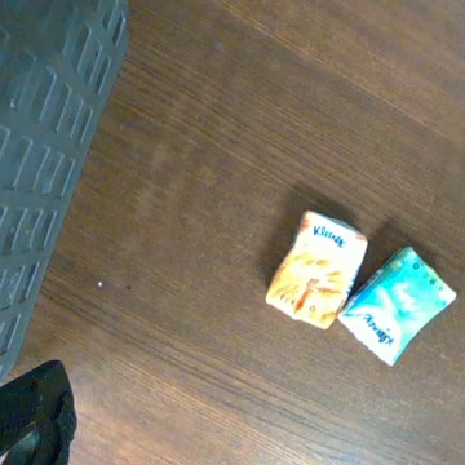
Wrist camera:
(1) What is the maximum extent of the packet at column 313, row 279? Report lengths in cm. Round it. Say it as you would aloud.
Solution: eight centimetres
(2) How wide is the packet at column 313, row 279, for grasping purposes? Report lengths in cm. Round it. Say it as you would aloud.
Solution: five centimetres
